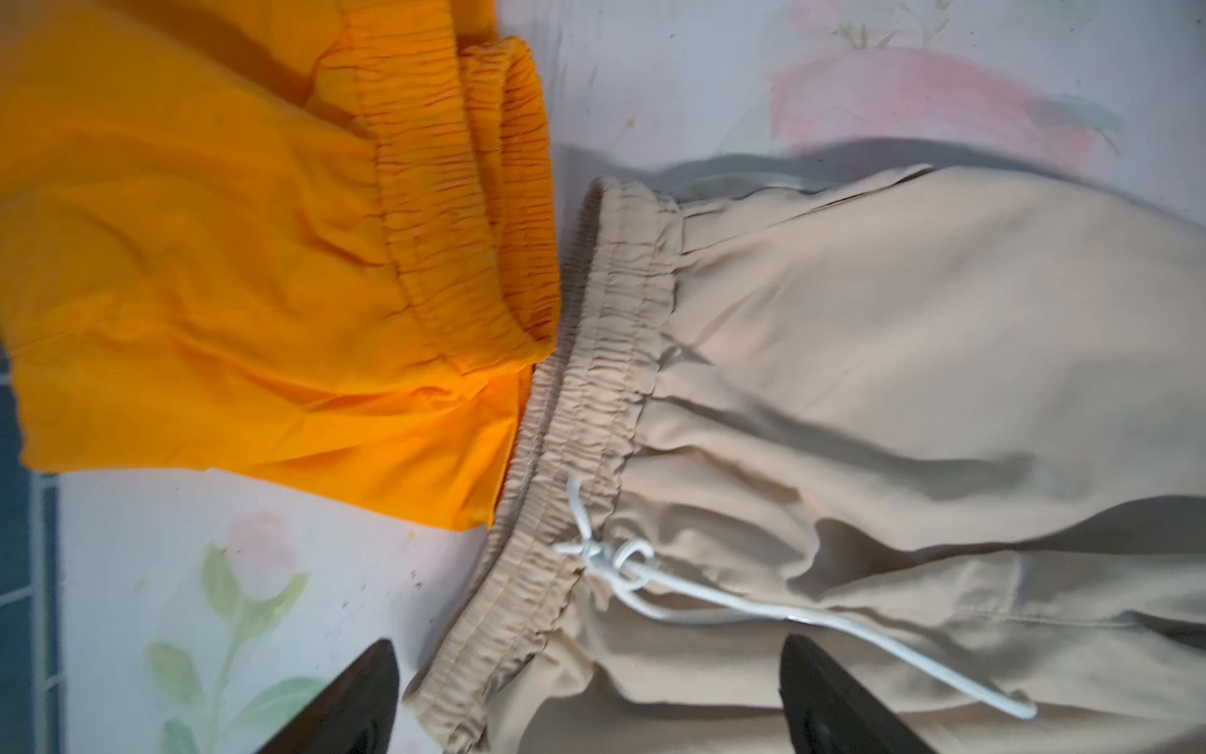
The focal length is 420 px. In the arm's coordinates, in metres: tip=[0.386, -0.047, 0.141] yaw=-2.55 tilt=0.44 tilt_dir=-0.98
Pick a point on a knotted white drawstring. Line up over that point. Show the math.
Knotted white drawstring: pixel (609, 561)
Going straight down, the gripper lands at: (583, 516)
Gap right in the picture ≈ 0.013 m
Gap up in the picture ≈ -0.020 m
Picture right, in the arm's axes = (cos(yaw), sin(yaw)) = (cos(-2.55), sin(-2.55)) = (-0.830, -0.558)
Picture up, in the arm's axes = (-sin(yaw), cos(yaw)) = (0.558, -0.830)
Move = gap right * picture right + gap up * picture up = 0.013 * (-0.830, -0.558) + (-0.020) * (0.558, -0.830) = (-0.022, 0.009) m
New position = tip + move = (0.386, -0.047) + (-0.022, 0.009) = (0.364, -0.038) m
Length of the move = sqrt((-0.022)^2 + 0.009^2) = 0.024 m
Lined up before the move (within 0.02 m)? 0.024 >= 0.02, so no
